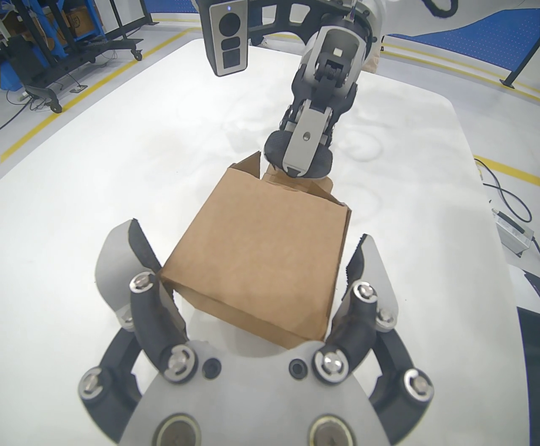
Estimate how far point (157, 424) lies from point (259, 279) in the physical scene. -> 62 millimetres
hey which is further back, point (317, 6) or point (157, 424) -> point (317, 6)
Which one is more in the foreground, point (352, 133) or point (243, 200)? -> point (243, 200)
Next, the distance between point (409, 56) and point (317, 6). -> 3069 millimetres
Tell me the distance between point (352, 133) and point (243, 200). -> 266 millimetres
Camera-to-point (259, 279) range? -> 97 millimetres
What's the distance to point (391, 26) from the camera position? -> 185 millimetres
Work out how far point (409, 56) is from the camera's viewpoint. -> 2092 millimetres
